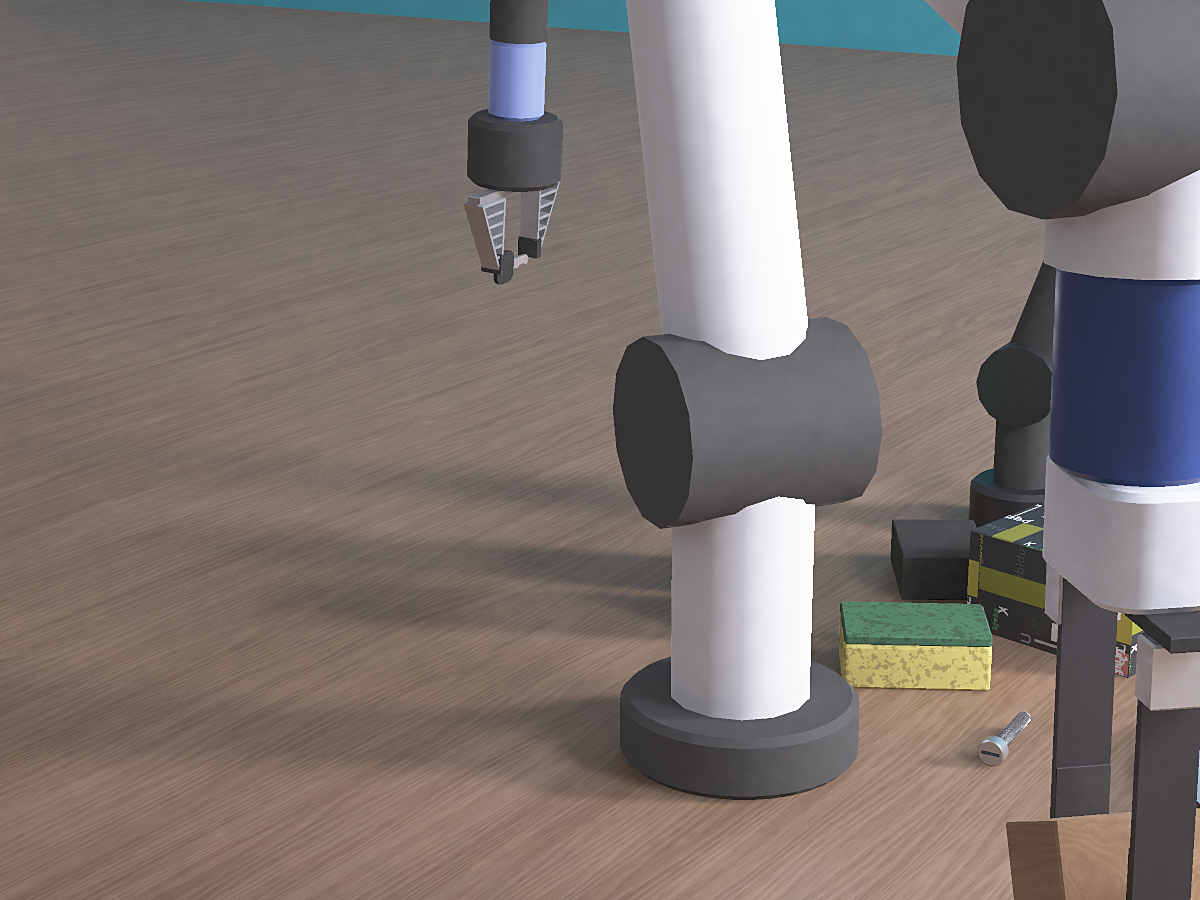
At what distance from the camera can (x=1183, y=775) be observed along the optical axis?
80.4cm

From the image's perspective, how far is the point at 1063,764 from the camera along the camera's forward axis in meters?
0.89

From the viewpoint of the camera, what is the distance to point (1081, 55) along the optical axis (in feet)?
2.40

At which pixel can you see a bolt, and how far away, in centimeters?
(999, 743), 115.4 centimeters

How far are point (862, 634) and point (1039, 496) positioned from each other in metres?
0.30

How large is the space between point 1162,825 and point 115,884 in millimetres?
504

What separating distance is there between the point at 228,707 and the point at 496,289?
1.08 meters

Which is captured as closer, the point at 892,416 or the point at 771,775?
the point at 771,775

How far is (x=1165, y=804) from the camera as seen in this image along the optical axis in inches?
31.72

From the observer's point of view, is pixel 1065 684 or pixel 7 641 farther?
pixel 7 641

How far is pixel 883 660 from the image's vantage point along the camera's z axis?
1.25 m

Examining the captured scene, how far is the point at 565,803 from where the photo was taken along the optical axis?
111.7cm

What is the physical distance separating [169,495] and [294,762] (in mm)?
487

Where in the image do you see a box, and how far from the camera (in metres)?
(931, 558), 1.388 metres

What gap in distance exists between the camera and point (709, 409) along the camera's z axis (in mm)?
1063

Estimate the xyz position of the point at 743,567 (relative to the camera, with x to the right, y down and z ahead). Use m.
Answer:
(0.074, 0.061, 1.107)

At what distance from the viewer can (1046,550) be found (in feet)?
2.77

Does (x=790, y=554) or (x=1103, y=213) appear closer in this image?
(x=1103, y=213)

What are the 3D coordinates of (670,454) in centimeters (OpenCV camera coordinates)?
(3.6, 0.2, 108.4)
